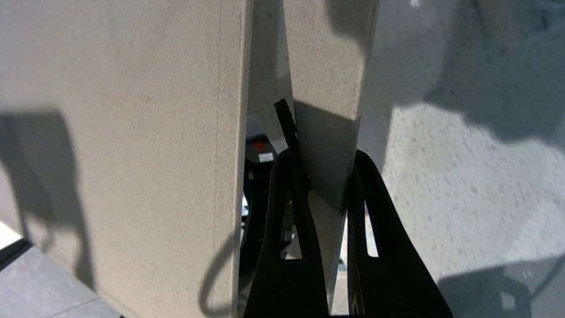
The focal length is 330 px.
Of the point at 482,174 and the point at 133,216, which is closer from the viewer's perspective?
the point at 133,216

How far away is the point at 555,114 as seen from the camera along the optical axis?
0.724ft

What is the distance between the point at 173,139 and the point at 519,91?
9.15 inches

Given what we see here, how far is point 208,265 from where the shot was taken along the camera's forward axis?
0.170 metres

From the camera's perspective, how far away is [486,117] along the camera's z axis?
23.7cm

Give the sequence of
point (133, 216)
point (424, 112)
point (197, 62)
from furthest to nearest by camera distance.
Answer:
1. point (424, 112)
2. point (133, 216)
3. point (197, 62)

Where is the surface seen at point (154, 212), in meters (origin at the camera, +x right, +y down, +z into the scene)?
(-0.073, 0.031, 0.187)

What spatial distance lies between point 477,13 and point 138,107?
0.742 ft

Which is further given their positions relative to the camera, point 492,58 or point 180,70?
point 492,58

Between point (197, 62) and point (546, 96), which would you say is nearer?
point (197, 62)

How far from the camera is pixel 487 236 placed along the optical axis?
257 mm

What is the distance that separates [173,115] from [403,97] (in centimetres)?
17.1

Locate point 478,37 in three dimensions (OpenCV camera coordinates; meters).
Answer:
(0.137, -0.085, 0.224)

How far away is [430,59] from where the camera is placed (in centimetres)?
23.7

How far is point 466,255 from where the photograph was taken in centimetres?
26.5

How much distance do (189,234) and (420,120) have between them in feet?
0.613

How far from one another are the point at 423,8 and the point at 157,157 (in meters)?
0.205

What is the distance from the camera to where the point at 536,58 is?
21.5cm

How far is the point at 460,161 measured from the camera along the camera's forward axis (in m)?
0.250

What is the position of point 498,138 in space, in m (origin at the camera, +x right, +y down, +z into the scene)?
(0.161, -0.015, 0.238)

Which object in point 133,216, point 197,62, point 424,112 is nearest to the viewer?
point 197,62

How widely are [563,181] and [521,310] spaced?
4.43 inches

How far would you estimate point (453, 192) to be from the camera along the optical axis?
0.845ft
